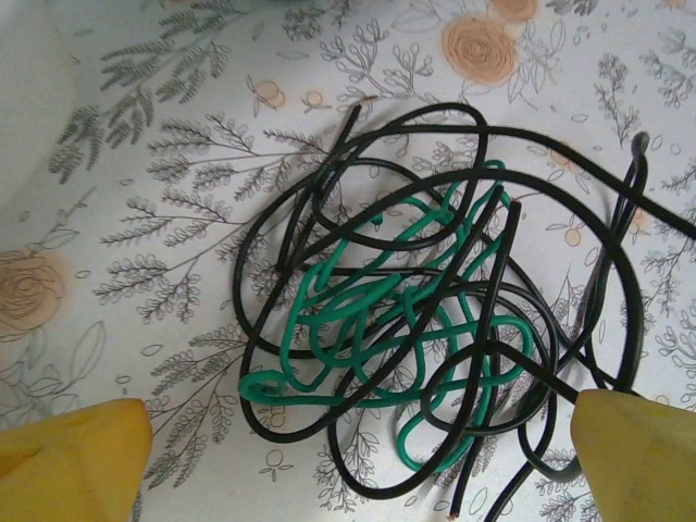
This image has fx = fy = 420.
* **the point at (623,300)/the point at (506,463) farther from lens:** point at (623,300)
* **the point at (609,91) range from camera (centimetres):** 21.8
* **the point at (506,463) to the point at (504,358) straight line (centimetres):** 4.0
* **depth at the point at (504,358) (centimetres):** 17.3
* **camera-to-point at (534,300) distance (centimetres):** 17.2
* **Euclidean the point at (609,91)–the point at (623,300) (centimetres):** 11.0
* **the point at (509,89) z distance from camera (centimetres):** 20.6
